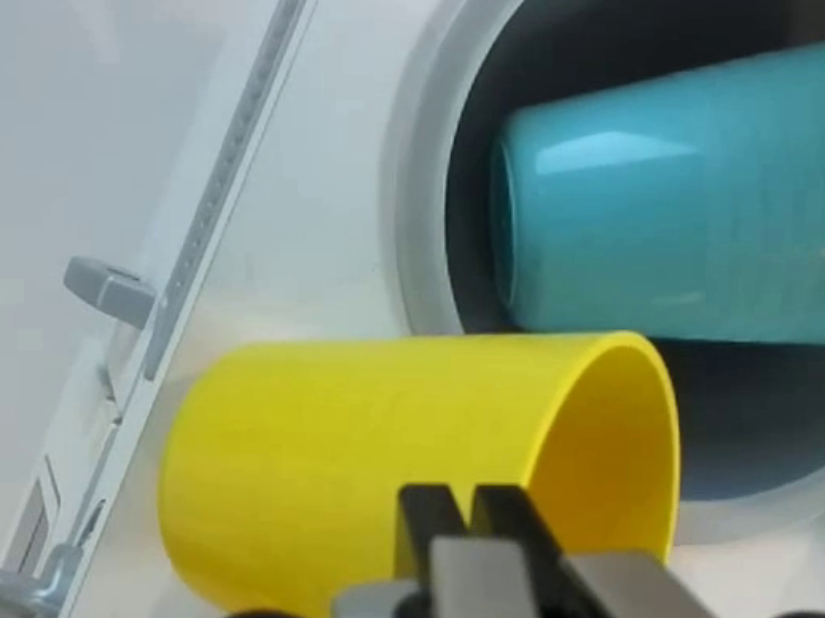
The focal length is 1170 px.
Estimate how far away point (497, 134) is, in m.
0.286
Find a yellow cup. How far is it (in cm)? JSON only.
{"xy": [265, 494], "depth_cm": 21.0}
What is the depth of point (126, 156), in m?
0.662
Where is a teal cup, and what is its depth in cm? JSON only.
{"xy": [696, 207], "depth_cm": 27.2}
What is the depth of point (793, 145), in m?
0.268
